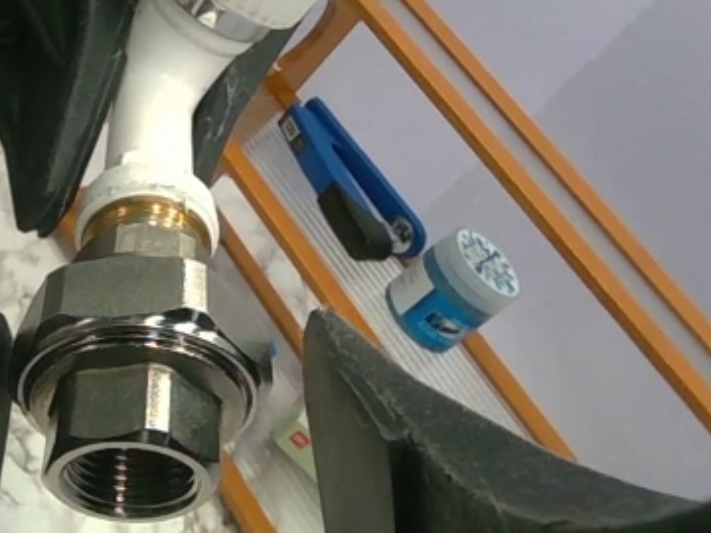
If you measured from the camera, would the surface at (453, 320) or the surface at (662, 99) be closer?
the surface at (453, 320)

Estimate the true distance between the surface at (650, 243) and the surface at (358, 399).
79.7 cm

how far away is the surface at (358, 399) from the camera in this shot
10.4 cm

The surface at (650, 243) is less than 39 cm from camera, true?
no

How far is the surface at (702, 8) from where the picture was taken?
88.7 cm

